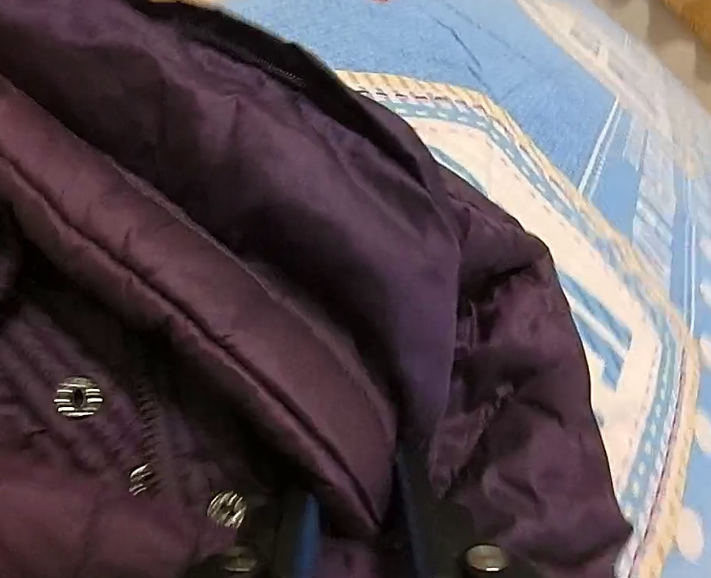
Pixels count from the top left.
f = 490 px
real distance the spot at (466, 486) to the spot at (171, 439) - 8.3 cm
the spot at (389, 414) distance from viewpoint - 11.5 cm
Distance (the spot at (623, 359), the spot at (427, 141)) - 15.0 cm
the spot at (246, 494) depth from viewpoint - 11.8 cm
